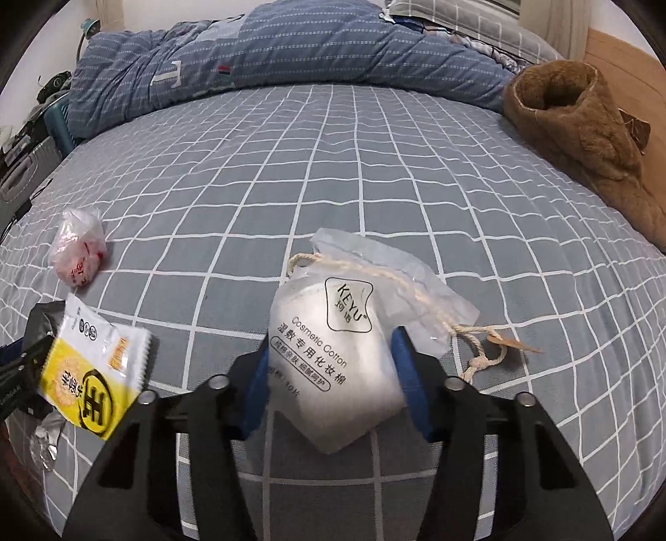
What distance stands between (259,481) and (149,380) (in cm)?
8.2

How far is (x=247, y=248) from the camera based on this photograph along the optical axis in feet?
0.55

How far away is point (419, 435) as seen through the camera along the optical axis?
0.322 feet

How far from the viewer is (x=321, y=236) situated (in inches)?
6.44

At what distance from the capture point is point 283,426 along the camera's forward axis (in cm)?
10.1

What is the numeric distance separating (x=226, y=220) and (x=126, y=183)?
22.1 centimetres

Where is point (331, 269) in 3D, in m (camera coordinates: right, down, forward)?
(-0.004, -0.001, 0.118)

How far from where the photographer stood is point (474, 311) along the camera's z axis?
13.7 cm

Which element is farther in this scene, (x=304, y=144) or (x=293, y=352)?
(x=304, y=144)

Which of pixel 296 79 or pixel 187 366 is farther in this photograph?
pixel 296 79

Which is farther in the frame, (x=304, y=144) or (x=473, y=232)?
(x=304, y=144)

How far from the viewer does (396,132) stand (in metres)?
0.33

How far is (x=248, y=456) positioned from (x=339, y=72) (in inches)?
28.29

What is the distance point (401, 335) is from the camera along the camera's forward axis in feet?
0.34

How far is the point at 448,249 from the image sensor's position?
16.9cm

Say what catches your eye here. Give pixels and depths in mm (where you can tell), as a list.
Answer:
- twine drawstring [416,298]: 125 mm
- white cosmetic-cotton pouch [328,354]: 94 mm
- brown plush slipper-boot [583,129]

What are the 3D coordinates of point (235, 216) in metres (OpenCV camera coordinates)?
(-0.082, -0.044, 0.190)

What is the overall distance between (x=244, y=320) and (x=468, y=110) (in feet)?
2.11
